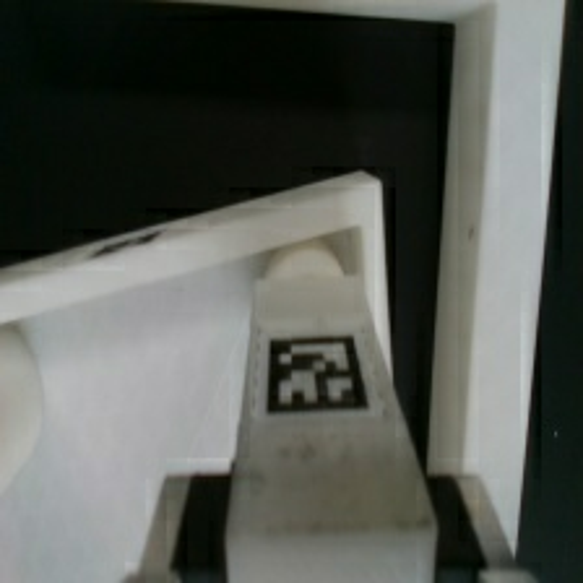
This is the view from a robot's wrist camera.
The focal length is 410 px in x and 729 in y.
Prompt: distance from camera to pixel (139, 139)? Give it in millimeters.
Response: roughly 141 mm

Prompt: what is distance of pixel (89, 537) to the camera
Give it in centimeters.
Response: roughly 15.9 cm

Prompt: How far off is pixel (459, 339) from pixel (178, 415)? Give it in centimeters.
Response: roughly 10.1 cm

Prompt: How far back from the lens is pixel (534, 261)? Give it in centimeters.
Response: roughly 12.3 cm

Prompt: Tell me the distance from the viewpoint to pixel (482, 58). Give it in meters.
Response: roughly 0.122 m

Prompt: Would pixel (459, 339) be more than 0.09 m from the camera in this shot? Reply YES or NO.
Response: YES

